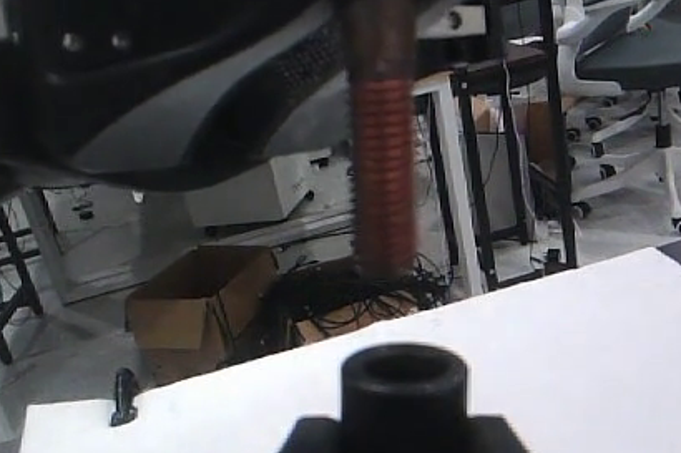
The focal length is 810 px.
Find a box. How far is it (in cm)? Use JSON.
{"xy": [188, 316], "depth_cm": 204.1}
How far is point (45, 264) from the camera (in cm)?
302.7
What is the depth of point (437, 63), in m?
0.195
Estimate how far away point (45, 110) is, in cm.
13.5
